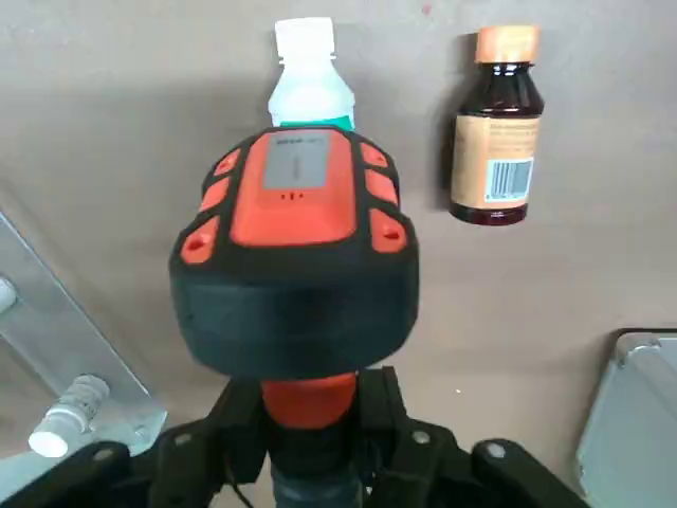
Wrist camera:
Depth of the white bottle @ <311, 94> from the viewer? About 0.200m.
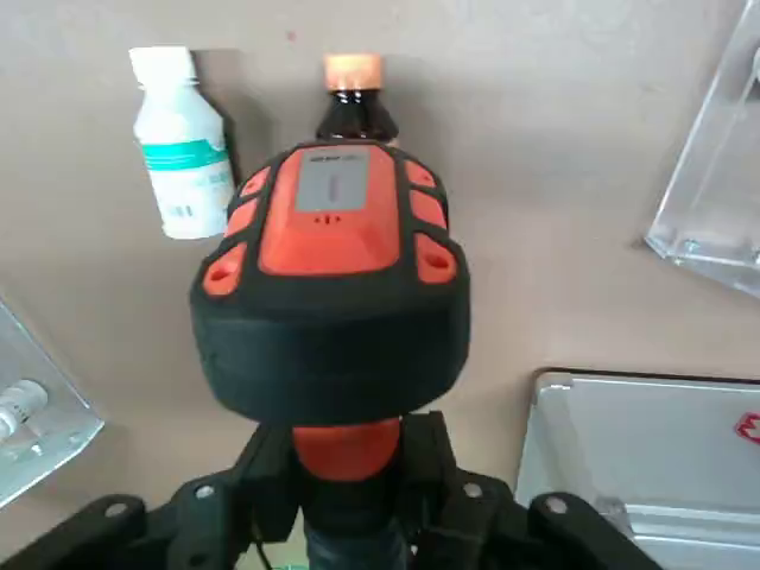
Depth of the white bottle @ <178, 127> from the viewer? About 0.237m.
